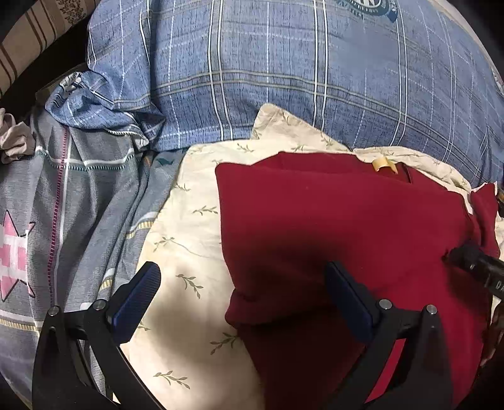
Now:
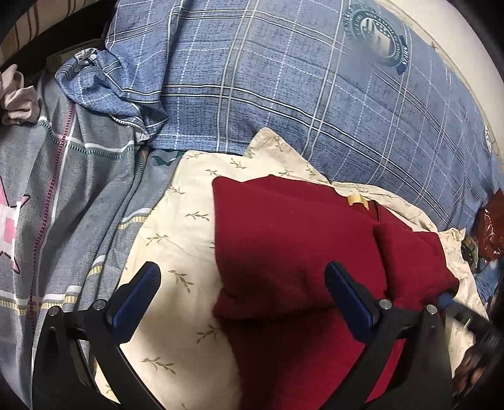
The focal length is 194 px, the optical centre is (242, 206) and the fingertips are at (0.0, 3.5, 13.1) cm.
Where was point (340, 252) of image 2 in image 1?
[363, 227]
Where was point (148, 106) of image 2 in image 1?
[142, 111]
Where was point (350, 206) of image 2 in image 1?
[376, 171]
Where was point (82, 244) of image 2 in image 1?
[93, 260]
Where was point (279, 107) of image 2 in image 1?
[276, 79]
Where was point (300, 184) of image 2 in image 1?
[315, 157]
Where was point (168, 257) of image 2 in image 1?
[175, 260]
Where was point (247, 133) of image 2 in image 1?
[250, 114]
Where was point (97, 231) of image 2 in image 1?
[105, 245]
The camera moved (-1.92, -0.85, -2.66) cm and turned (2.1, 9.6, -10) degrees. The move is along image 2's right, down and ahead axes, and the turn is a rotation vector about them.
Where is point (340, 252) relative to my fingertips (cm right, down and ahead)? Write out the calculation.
Match in image 1: (363, 227)
Lens distortion: too large to triangulate
Estimated depth ≈ 16.2 cm
Right of the camera ≈ 9.1 cm
Down from the camera ≈ 4.3 cm
From the fingertips = (right, down, depth) − fingertips = (9.1, 4.3, 16.2) − (0.0, 3.5, 13.1) = (9.1, 0.8, 3.1) cm
Between the fingers? no
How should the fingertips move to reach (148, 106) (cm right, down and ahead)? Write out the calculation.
Match in image 1: (142, 111)
Lens distortion: noticeable, but triangulation still works here
Without the rotation = (142, 111) rotated by (-2.1, -9.6, 10) degrees = (119, 91)
Parallax in x = 119 − 148 = -29 px
Pixels from centre = 119 − 242 = -123 px
Depth = (focal length × move right − pixels from centre × move ahead) / parallax = (194 × (-1.92) − (-123) × (-2.66)) / (-29) = (-372.48 − 327.18) / (-29) = -699.66 / (-29) = 24.1 cm
Right of the camera ≈ -14.2 cm
Down from the camera ≈ -15.0 cm
From the fingertips = (right, down, depth) − fingertips = (-14.2, -15.0, 24.1) − (0.0, 3.5, 13.1) = (-14.2, -18.5, 11.0) cm
Between the fingers? no
